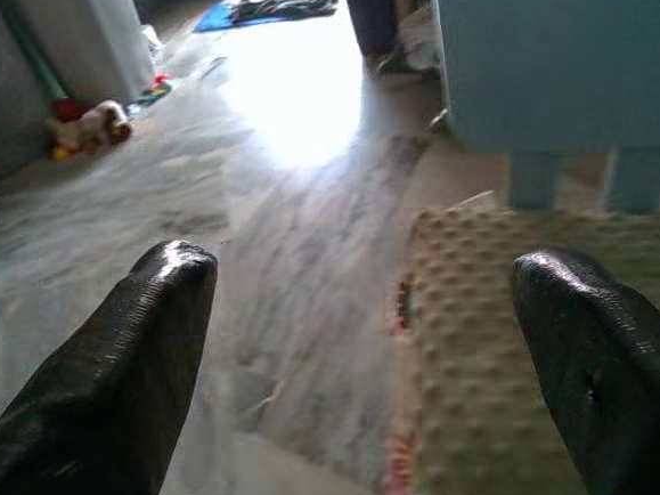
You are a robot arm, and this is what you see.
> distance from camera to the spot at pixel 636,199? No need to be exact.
roughly 43 centimeters
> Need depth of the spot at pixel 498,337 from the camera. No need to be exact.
roughly 33 centimeters
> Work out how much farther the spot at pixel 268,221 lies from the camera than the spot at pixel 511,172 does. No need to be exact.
roughly 69 centimeters
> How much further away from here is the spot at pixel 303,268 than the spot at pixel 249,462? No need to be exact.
roughly 26 centimeters
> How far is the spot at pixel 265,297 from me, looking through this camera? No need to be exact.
roughly 96 centimeters
